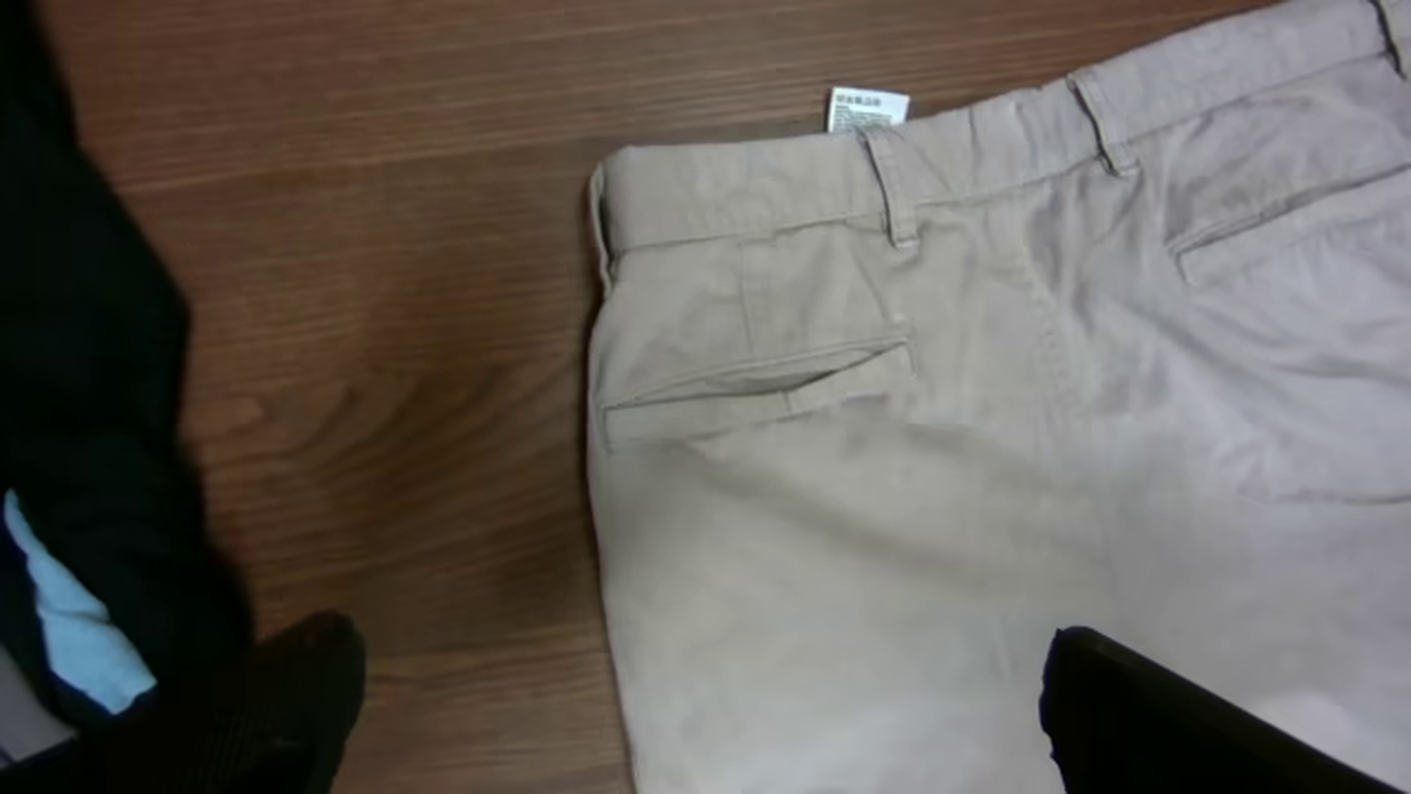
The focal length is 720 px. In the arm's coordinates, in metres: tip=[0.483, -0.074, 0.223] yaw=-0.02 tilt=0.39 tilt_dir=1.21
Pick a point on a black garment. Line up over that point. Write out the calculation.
Black garment: pixel (95, 473)
Spot straight below the gripper: (636, 430)
Offset right in the image: about -0.202 m
Offset up in the image: about -0.010 m
Image right, in the arm's axes = (cos(yaw), sin(yaw)) = (cos(-0.02), sin(-0.02)) = (1.000, -0.020)
Image up, in the arm's axes = (-sin(yaw), cos(yaw)) = (0.020, 1.000)
Move = offset right * image right + offset up * image up = -0.202 * (1.000, -0.020) + (-0.010) * (0.020, 1.000) = (-0.202, -0.006) m
Goal = tip + move = (0.483, -0.074) + (-0.202, -0.006) = (0.281, -0.080) m
Length of the move = sqrt((-0.202)^2 + (-0.006)^2) = 0.202 m
Lined up to begin with (within 0.02 m)? 0.202 >= 0.02, so no
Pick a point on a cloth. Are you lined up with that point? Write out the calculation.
Cloth: pixel (1002, 351)
Spot straight below the gripper: (636, 430)
Offset right in the image: about 0.171 m
Offset up in the image: about 0.035 m
Image right, in the arm's axes = (cos(yaw), sin(yaw)) = (cos(-0.02), sin(-0.02)) = (1.000, -0.020)
Image up, in the arm's axes = (-sin(yaw), cos(yaw)) = (0.020, 1.000)
Move = offset right * image right + offset up * image up = 0.171 * (1.000, -0.020) + 0.035 * (0.020, 1.000) = (0.172, 0.032) m
Goal = tip + move = (0.483, -0.074) + (0.172, 0.032) = (0.655, -0.042) m
Length of the move = sqrt(0.172^2 + 0.032^2) = 0.175 m
Lined up (within 0.02 m)? 0.175 >= 0.02, so no
